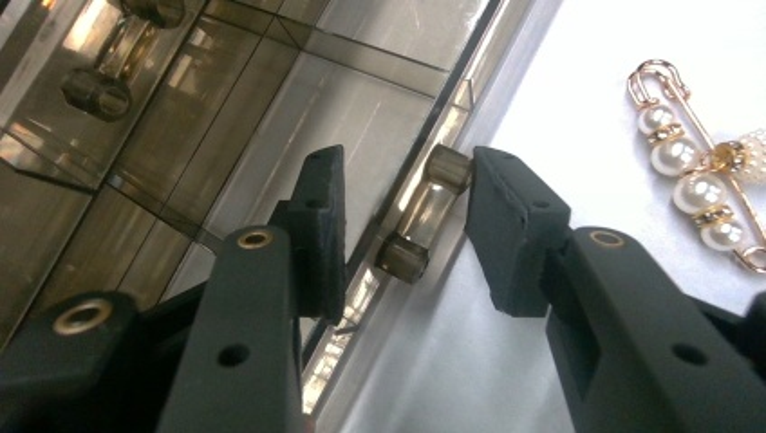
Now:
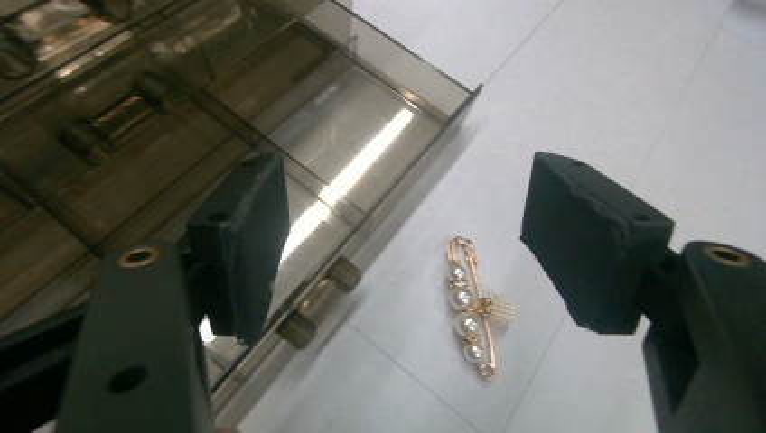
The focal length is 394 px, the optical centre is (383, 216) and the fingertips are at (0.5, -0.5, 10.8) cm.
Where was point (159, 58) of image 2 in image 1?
out of view
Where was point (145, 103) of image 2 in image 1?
[141, 20]
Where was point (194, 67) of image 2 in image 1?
out of view
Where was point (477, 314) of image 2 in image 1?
[715, 173]
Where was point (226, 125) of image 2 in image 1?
[248, 26]
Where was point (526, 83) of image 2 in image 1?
out of view
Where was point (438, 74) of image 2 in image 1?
out of view
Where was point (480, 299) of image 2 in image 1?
[713, 148]
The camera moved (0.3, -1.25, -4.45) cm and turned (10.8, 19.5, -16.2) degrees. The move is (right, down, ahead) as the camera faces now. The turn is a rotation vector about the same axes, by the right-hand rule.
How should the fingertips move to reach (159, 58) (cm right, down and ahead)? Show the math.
In image 1: out of view, so can't triangulate
Depth: about 12.2 cm
Right of the camera = (x - centre x) * depth / focal length = (159 - 383) * 12.2 / 394 = -6.9 cm
Down from the camera = (y - centre y) * depth / focal length = (58 - 216) * 12.2 / 394 = -4.9 cm
Offset = (right, down, depth) - fingertips = (-6.9, -4.9, 12.2) - (0.5, -0.5, 10.8) = (-7.4, -4.4, 1.4) cm
Between the fingers? no
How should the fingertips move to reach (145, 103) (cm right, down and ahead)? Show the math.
In image 1: (141, 20)
Lens distortion: small
Corrected for the turn = (141, 20) rotated by (-10.8, -19.5, 16.2) degrees = (19, -24)
Disparity in y = -24 - 103 = -127 px
Pixels from centre = -24 - 216 = -240 px
Depth = (focal length * move down - pixels from centre * move ahead) / disparity = (394 * (-1.25) - (-240) * (-4.45)) / (-127) = (-492.5 - 1068) / (-127) = -1560.5 / (-127) = 12.3 cm
Right of the camera = (x - centre x) * depth / focal length = (145 - 383) * 12.3 / 394 = -7.4 cm
Down from the camera = (y - centre y) * depth / focal length = (103 - 216) * 12.3 / 394 = -3.5 cm
Offset = (right, down, depth) - fingertips = (-7.4, -3.5, 12.3) - (0.5, -0.5, 10.8) = (-7.9, -3.0, 1.5) cm
Between the fingers? no
